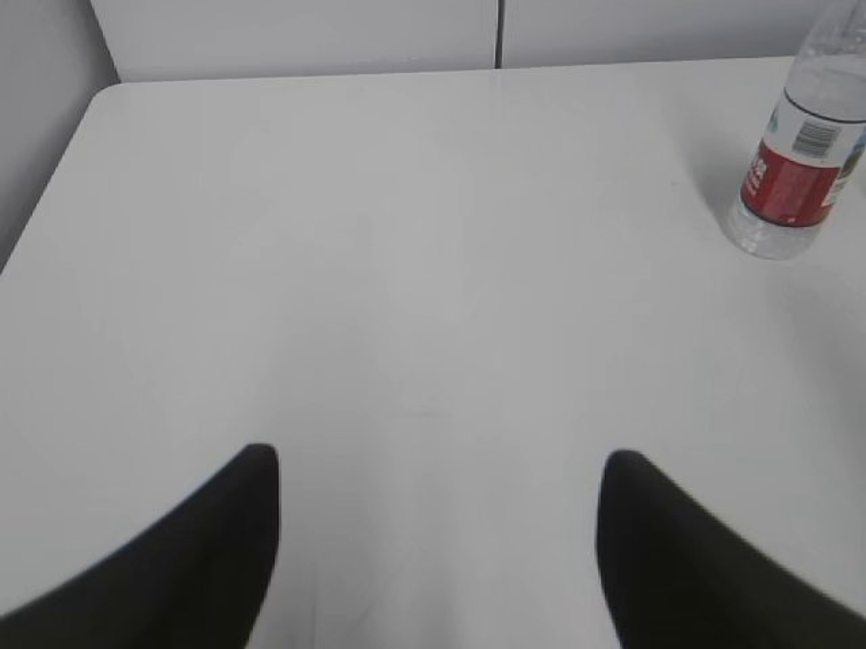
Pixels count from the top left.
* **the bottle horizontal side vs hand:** right
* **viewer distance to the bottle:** 0.420 metres
